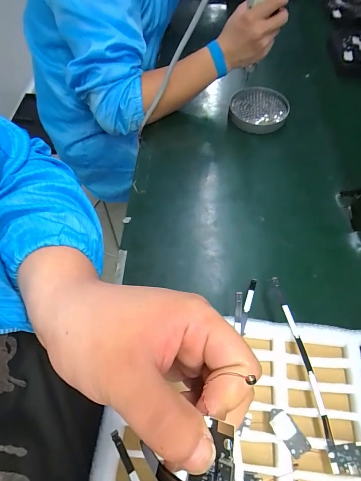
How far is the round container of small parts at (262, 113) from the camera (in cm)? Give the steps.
Opposite edges: (228, 110), (290, 110)
Real size ≈ 12.5 cm
Apparent size = 290 - 228 = 62 px
Focal length ≈ 300 px
Distance = focal length · real size / apparent size = 300 · 12.5 / 62 = 60.5 cm
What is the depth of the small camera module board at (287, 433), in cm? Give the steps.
Opposite edges: (271, 409), (303, 453)
Real size ≈ 5.0 cm
Apparent size = √((303 - 271)² + (453 - 409)²) = 54 px
Distance = focal length · real size / apparent size = 300 · 5.0 / 54 = 27.8 cm
